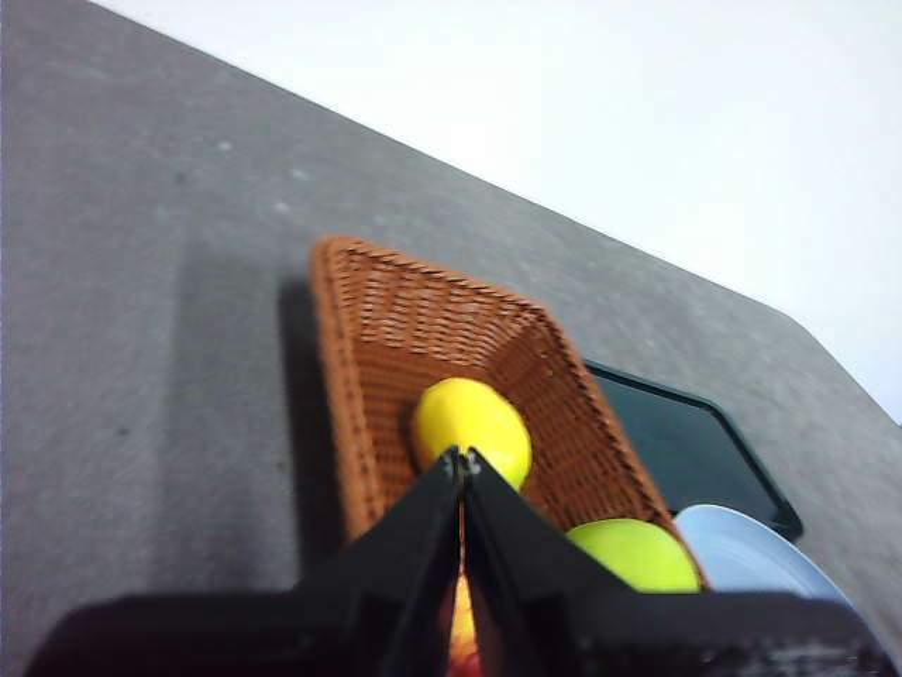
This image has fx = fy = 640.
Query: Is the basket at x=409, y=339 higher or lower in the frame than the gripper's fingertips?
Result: Higher.
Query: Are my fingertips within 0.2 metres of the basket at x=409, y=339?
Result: No.
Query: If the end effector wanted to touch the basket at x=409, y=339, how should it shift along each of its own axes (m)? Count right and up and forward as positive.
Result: [-0.036, -0.081, 0.293]
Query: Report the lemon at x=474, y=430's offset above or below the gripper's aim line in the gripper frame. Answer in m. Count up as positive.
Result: -0.084
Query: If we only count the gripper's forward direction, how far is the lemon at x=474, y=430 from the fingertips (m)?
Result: 0.170
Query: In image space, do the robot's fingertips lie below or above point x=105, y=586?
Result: Above.
